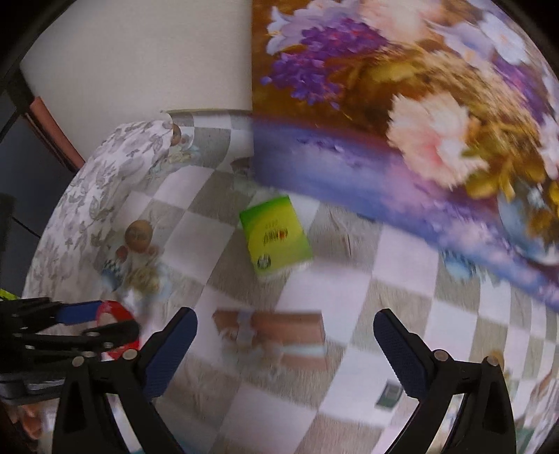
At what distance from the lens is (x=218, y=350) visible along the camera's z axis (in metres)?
0.160

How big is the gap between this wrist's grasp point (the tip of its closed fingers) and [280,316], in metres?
0.044

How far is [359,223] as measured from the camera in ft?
0.634

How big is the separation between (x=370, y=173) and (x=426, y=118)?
0.220 feet

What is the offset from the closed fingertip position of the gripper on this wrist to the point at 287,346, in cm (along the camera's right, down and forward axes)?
(0.2, 4.3, 2.8)

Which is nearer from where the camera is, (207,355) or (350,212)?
(207,355)

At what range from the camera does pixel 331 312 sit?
6.48 inches

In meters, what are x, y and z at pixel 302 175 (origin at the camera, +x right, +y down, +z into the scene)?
(0.017, -0.065, 0.190)

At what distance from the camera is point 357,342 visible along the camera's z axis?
0.500 feet

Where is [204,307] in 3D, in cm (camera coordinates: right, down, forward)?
(-6.9, 5.4, 17.5)

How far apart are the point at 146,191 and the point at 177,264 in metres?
0.131

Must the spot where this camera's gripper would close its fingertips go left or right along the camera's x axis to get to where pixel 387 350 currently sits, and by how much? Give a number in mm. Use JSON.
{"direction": "right", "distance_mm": 50}

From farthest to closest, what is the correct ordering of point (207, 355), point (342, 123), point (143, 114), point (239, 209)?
point (143, 114)
point (239, 209)
point (207, 355)
point (342, 123)

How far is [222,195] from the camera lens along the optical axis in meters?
0.222

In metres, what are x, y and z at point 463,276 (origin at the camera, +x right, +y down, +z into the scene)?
(0.184, 0.031, 0.159)

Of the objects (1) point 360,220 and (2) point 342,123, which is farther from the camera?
(1) point 360,220

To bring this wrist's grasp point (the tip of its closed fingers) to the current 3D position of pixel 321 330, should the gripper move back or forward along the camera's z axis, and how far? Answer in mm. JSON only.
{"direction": "forward", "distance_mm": 30}

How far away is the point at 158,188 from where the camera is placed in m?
0.239

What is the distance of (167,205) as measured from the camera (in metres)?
0.225

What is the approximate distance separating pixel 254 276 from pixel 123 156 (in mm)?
347

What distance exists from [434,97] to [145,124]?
1.569ft

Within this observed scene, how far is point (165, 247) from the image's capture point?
0.665ft

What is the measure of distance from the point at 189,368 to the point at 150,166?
279 mm

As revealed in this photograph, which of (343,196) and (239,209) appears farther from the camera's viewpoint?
(239,209)

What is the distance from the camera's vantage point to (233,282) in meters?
0.183

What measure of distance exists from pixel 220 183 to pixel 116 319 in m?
0.178

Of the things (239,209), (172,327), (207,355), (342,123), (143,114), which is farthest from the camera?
(143,114)
